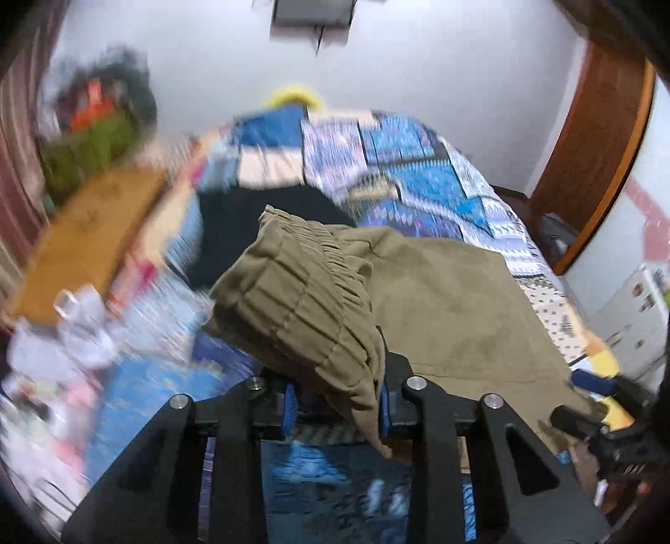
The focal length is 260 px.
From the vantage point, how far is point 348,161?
0.620 m

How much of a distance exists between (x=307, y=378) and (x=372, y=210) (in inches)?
11.43

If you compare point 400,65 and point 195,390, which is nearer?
point 195,390

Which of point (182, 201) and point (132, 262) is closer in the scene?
point (132, 262)

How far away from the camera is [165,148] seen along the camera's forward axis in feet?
2.299

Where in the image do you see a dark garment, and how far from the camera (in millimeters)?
[251,217], 438 millimeters

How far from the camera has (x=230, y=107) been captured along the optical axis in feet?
3.821

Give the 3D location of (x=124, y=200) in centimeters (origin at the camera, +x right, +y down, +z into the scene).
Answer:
(-51.1, -16.9, 45.0)

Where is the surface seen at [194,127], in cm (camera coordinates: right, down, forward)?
(-84.7, -85.8, 119.4)

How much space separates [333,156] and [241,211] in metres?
0.302

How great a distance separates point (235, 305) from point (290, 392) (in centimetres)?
3.6

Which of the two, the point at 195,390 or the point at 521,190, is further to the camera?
the point at 521,190

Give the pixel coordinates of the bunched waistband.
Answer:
(300, 301)

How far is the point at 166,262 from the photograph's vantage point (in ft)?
1.006

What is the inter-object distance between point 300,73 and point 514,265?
137.4 centimetres

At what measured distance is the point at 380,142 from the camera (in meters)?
0.644

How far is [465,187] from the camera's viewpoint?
55.8 centimetres

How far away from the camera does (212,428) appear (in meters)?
0.061

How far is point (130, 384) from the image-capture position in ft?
0.648
